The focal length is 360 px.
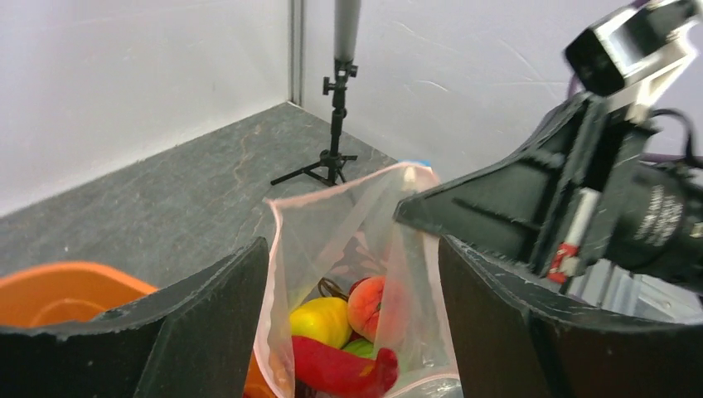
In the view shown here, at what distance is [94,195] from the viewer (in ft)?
1.912

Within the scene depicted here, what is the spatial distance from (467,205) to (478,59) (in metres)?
0.473

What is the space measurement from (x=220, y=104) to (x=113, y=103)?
8.19 inches

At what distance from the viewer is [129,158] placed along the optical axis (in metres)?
0.657

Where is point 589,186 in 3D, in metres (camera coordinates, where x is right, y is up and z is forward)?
(0.121, 0.007, 0.185)

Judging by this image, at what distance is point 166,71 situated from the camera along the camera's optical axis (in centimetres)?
64.3

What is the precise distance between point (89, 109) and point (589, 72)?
683 mm

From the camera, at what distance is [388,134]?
2.593 feet

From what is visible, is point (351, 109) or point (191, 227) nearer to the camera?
point (191, 227)

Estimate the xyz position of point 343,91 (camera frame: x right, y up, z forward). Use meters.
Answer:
(-0.020, 0.163, 0.538)

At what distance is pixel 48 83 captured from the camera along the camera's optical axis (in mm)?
518

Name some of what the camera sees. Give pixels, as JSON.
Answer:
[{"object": "red chilli", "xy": [340, 369]}]

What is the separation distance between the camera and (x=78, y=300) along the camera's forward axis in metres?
0.317

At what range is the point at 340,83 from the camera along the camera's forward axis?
53.3 cm

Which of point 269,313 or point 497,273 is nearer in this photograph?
point 497,273

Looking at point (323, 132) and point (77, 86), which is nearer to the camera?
point (77, 86)

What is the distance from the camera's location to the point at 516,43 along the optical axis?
21.43 inches

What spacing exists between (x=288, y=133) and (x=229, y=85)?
0.159 metres
